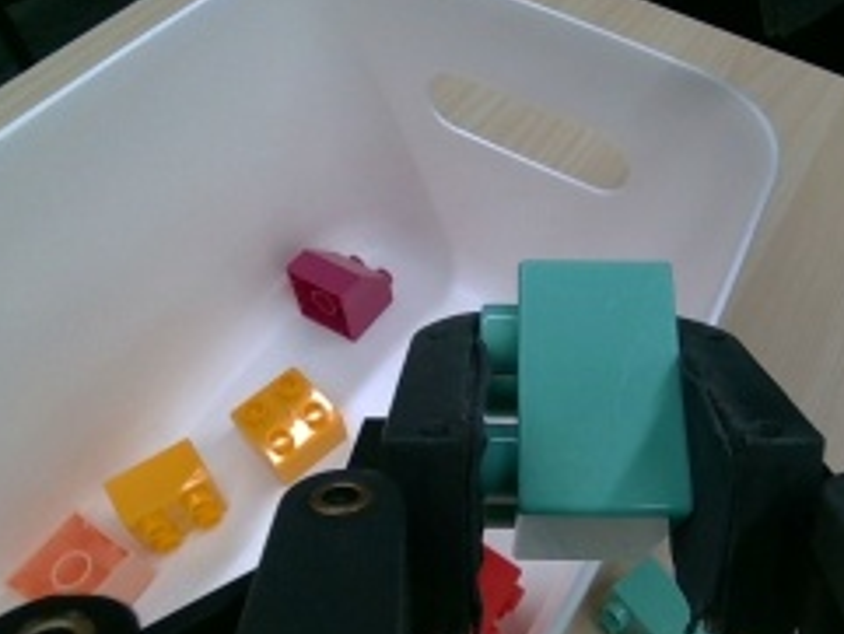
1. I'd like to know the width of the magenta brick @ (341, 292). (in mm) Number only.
42
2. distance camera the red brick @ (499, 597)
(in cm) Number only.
25.5
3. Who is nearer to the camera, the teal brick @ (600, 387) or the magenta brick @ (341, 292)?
teal brick
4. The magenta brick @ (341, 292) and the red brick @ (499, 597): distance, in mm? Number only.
138
